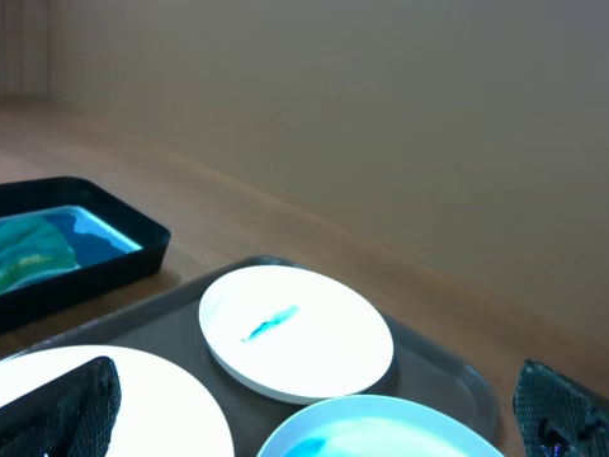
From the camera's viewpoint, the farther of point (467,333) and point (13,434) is point (467,333).
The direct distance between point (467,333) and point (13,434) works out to 49.0 cm.
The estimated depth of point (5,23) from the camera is 83.7 cm.
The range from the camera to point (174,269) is 45.8 cm.
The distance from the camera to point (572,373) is 45.8 cm.
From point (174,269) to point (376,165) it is 33.4 cm.
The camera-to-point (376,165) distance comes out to 62.4 cm.
